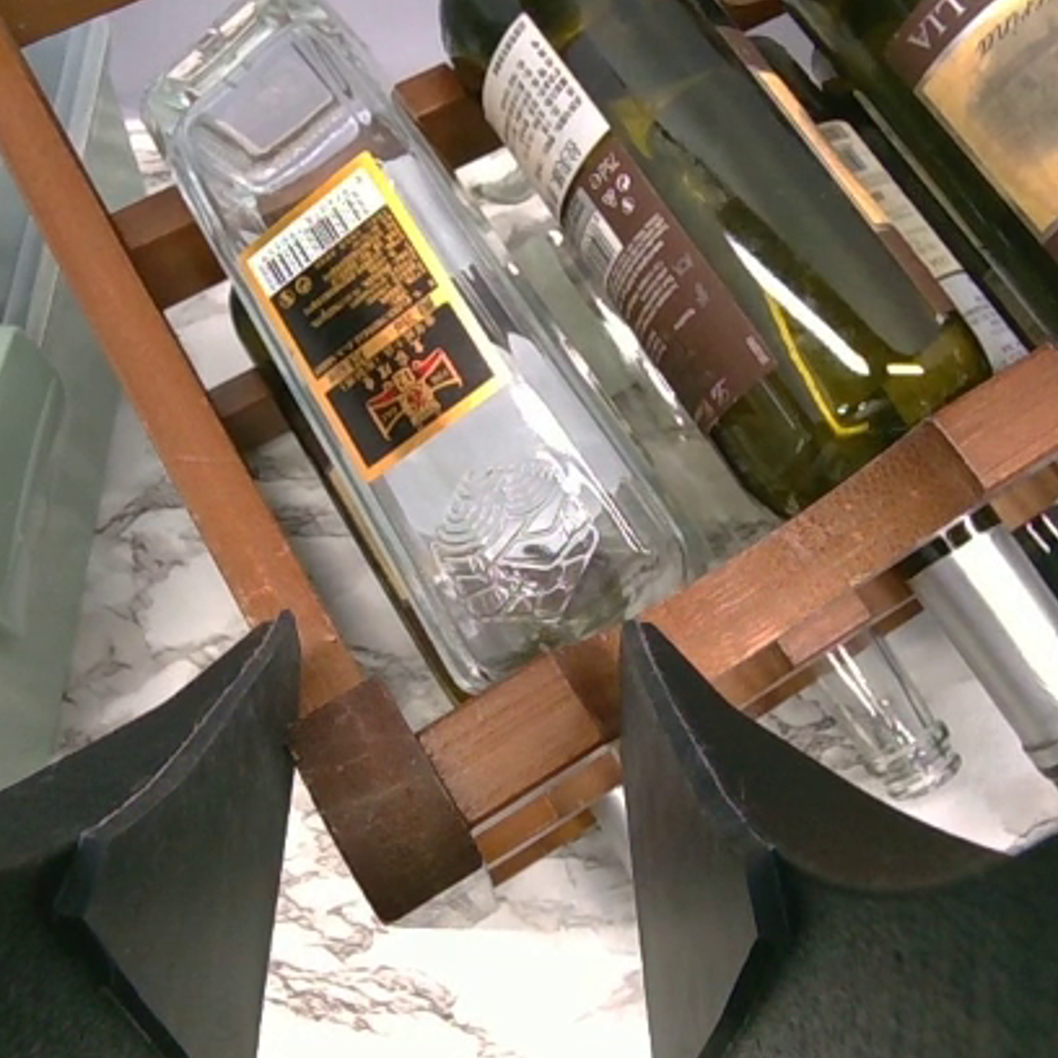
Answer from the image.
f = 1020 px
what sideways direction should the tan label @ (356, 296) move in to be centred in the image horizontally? right
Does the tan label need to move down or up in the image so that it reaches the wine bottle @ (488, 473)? down
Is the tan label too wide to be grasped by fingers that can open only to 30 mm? yes
